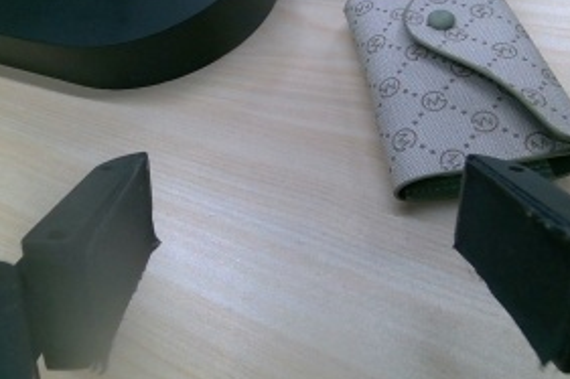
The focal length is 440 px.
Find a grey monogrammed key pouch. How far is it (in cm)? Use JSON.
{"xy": [469, 96], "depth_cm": 15.5}
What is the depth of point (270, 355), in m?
0.140
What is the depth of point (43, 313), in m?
0.067
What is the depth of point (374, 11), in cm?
19.2
